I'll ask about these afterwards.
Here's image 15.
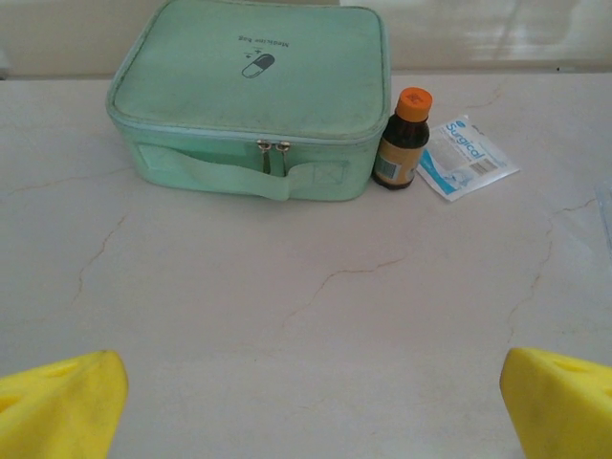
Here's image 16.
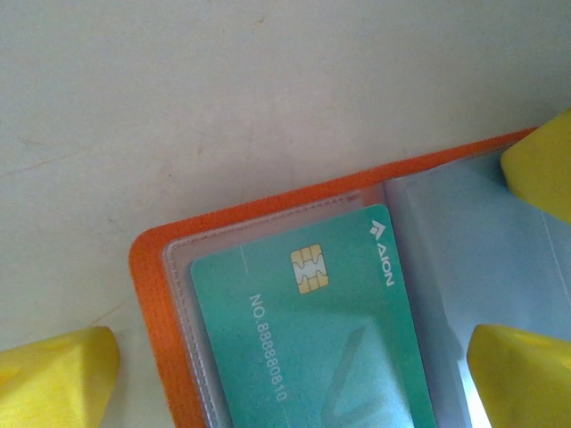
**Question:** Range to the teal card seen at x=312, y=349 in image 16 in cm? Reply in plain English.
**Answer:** The photo places the teal card seen at x=312, y=349 in image 16 at a depth of 9 cm.

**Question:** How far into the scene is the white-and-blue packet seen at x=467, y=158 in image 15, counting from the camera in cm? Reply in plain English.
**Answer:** The z-distance from the camera to the white-and-blue packet seen at x=467, y=158 in image 15 is 41 cm.

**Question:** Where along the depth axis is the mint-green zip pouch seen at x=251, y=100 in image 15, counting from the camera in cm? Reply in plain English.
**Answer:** The mint-green zip pouch seen at x=251, y=100 in image 15 sits 33 cm from the camera.

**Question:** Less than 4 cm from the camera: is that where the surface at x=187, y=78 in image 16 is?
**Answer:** no

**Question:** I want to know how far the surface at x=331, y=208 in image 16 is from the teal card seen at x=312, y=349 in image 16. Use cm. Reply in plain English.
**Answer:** The segment joining the surface at x=331, y=208 in image 16 and the teal card seen at x=312, y=349 in image 16 has a length of 4 cm.

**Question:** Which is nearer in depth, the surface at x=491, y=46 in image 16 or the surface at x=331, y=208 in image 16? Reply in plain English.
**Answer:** Comparing the surface at x=491, y=46 in image 16 with the surface at x=331, y=208 in image 16, the nearer to the camera is the surface at x=331, y=208 in image 16.

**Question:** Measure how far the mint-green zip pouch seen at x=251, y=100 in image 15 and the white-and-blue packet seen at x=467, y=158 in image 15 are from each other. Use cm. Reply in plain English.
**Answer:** The 3D distance between the mint-green zip pouch seen at x=251, y=100 in image 15 and the white-and-blue packet seen at x=467, y=158 in image 15 comes to 24 cm.

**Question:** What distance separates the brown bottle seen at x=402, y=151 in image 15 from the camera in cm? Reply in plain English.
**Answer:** The distance from the camera to the brown bottle seen at x=402, y=151 in image 15 is 35 cm.

